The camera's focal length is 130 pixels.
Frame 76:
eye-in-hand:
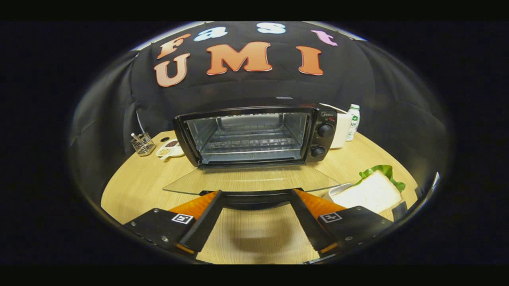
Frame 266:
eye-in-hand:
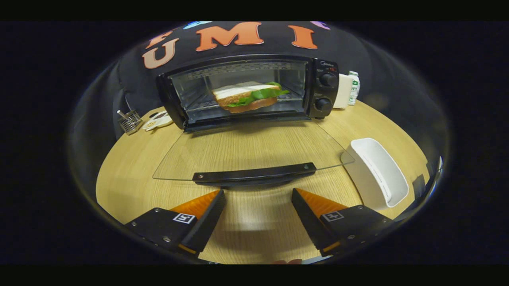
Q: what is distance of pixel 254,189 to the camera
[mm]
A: About 170 millimetres
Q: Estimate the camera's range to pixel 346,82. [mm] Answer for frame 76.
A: About 619 millimetres
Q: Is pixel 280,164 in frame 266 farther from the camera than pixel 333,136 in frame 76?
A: No
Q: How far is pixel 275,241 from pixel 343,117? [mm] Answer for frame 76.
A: About 421 millimetres
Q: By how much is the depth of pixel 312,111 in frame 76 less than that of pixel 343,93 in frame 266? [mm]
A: 56 millimetres
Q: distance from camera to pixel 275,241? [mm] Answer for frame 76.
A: About 168 millimetres
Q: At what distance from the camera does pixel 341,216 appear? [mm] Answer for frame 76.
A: About 69 millimetres
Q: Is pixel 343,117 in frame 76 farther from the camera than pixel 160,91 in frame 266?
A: Yes
